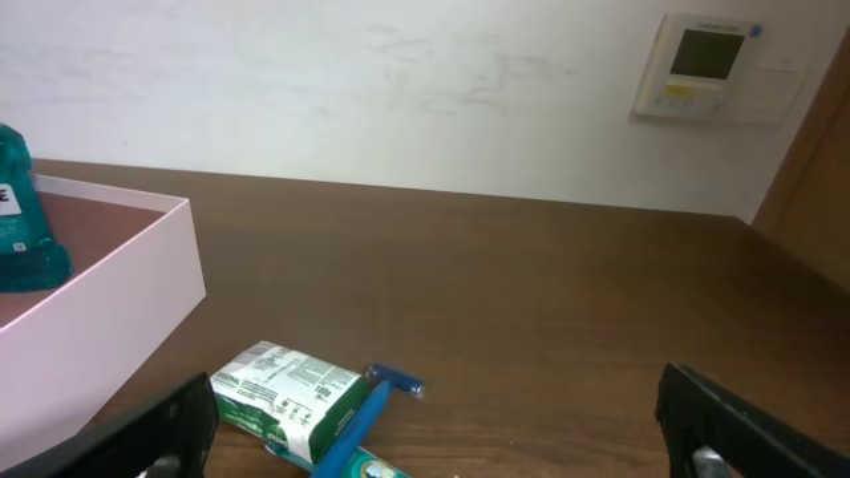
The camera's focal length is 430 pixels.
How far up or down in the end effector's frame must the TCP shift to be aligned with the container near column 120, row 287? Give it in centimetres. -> Down by 6.6 cm.
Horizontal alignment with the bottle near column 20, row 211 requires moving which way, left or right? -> Left.
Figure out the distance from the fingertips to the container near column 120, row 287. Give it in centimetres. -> 25.0 cm.
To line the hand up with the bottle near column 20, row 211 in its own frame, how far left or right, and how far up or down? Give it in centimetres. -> Left by 29.7 cm, down by 4.2 cm.
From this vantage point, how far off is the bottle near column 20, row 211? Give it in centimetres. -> 31.5 cm.
